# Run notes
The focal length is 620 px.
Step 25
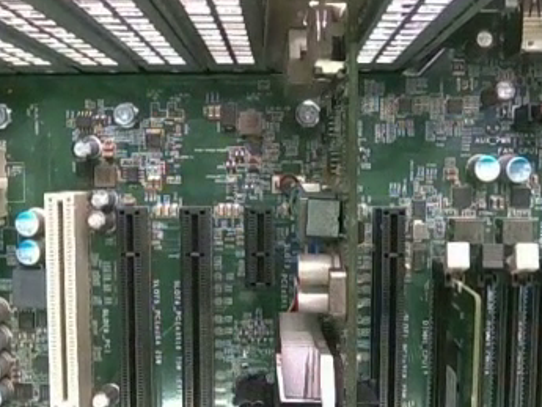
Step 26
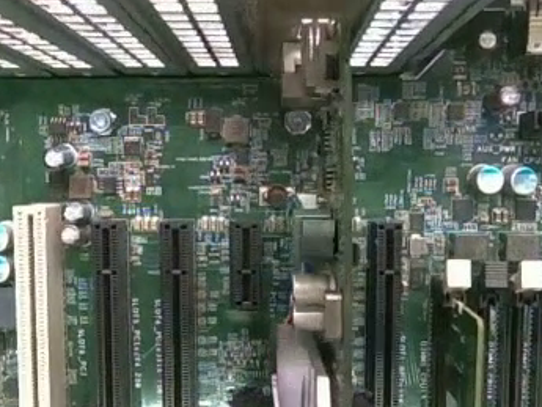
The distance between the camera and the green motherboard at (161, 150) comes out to seven inches.
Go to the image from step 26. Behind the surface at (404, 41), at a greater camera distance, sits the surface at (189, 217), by two inches.
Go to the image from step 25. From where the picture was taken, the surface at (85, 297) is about eight inches away.
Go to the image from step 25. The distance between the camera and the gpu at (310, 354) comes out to five inches.
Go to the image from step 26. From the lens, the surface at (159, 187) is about seven inches away.
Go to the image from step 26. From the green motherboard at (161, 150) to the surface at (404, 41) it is three inches.
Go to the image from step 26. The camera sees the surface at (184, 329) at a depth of seven inches.
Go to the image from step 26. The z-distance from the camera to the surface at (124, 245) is seven inches.
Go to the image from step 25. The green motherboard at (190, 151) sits eight inches from the camera.
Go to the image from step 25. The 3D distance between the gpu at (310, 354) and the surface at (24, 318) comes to four inches.
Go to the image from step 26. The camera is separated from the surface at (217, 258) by seven inches.
